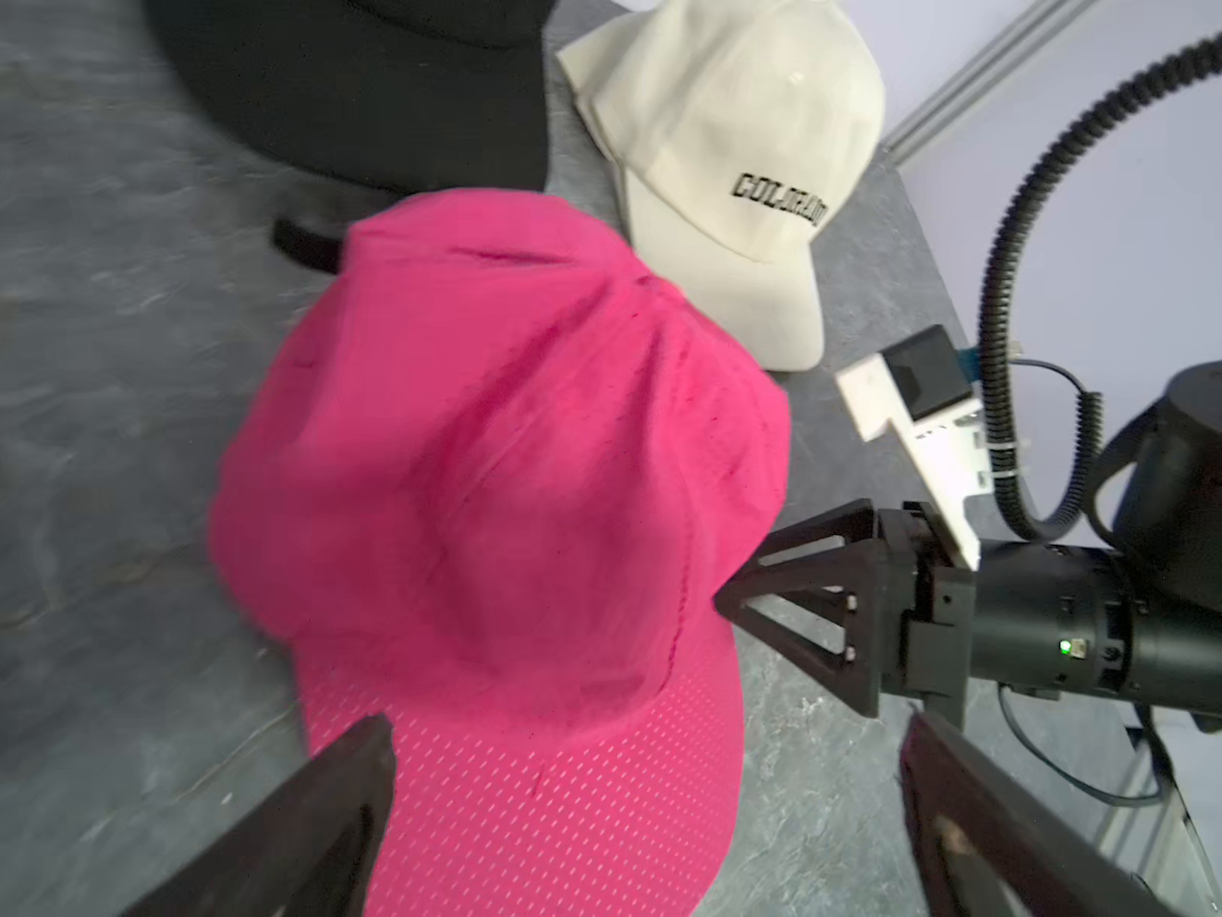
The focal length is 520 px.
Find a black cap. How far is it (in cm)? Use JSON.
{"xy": [387, 93], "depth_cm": 23.1}
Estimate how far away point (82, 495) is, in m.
0.16
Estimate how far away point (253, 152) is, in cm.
22.1
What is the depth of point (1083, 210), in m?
0.56
